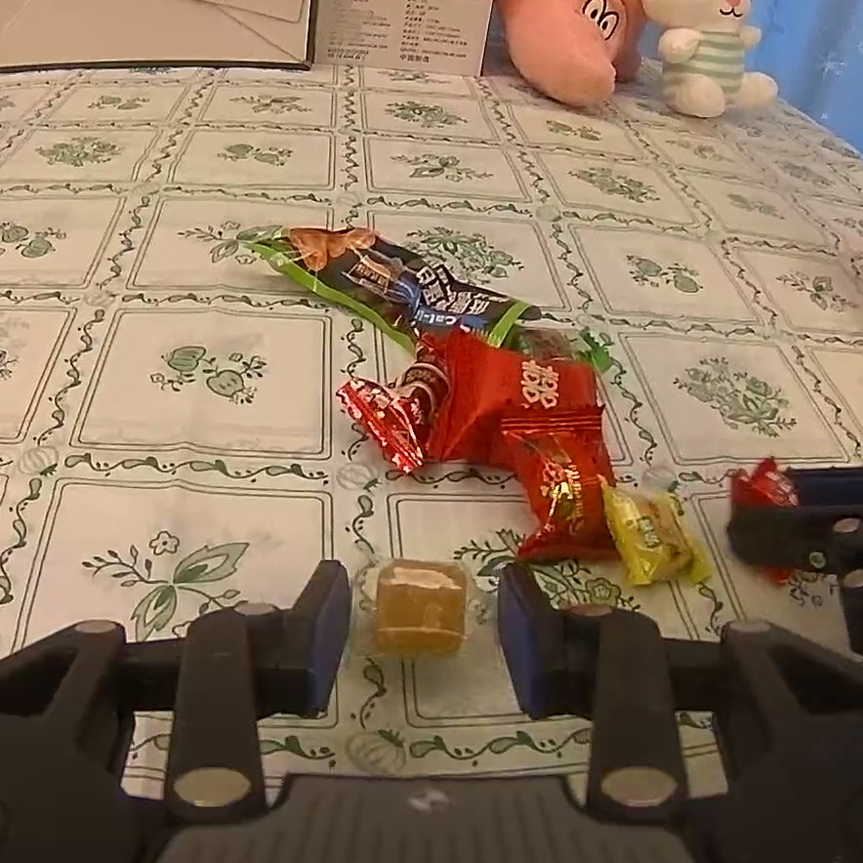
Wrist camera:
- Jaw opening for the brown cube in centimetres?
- Maybe 2.1 cm.
